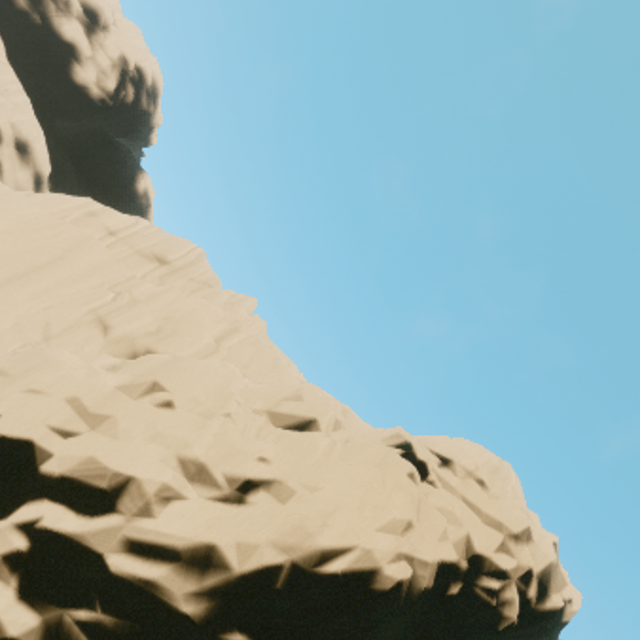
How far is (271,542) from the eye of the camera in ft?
41.5

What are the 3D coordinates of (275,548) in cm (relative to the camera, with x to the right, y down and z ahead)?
(-98, 496, 1257)

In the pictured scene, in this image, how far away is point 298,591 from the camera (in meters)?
12.5

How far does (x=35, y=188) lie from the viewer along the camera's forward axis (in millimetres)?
74659

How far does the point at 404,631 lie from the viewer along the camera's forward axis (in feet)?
46.9

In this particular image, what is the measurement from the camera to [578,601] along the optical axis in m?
18.7

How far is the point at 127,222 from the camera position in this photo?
35.2 metres

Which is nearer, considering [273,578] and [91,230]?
[273,578]

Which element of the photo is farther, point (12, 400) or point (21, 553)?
point (12, 400)

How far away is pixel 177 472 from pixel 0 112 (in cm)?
6742

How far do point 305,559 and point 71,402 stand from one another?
682 centimetres

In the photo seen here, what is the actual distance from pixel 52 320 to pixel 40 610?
1331 cm

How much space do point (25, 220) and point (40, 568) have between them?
20.1 m

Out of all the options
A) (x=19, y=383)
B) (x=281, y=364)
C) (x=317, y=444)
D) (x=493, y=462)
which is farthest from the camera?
(x=281, y=364)

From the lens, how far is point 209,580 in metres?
12.1

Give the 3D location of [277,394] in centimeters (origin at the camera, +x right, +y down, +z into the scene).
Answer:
(-130, 226, 1764)

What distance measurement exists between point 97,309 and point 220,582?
15254 millimetres

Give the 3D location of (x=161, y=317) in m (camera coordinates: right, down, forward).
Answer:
(-6.64, -0.03, 24.99)

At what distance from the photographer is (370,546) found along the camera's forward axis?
1283 centimetres

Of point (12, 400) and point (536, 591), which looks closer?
point (12, 400)

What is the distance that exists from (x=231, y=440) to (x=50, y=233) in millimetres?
18454

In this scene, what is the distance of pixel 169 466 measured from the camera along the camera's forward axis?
13548mm

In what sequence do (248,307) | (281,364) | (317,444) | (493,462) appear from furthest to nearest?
(248,307) → (281,364) → (493,462) → (317,444)
